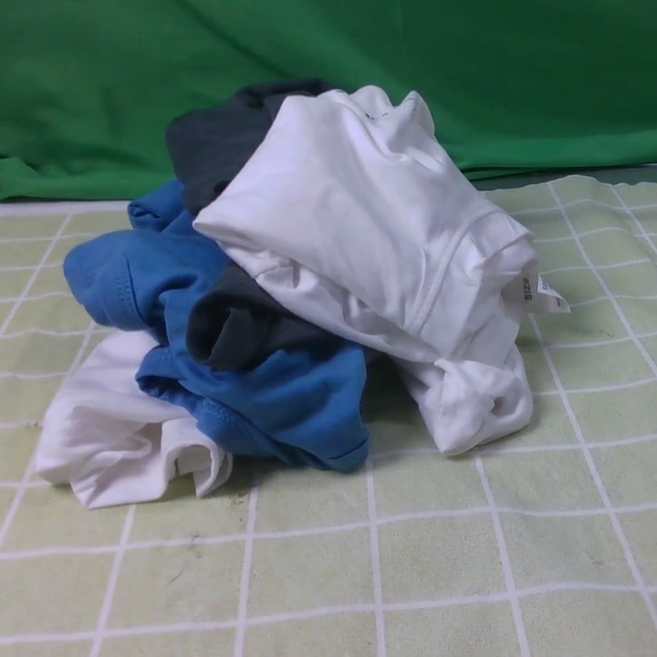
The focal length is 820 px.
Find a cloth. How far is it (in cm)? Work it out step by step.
Pixel: (123, 441)
Edge pixels: (53, 483), (172, 405)
Size in pixels = √((172 − 53)² + (483 − 405)²) = 142 px
Actual size ≈ 5.6 cm
Depth = focal length × actual size ÷ size in pixels = 820 × 5.6 ÷ 142 = 32.3 cm
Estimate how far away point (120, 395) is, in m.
0.339
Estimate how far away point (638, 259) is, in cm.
50.1
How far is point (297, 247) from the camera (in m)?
0.340
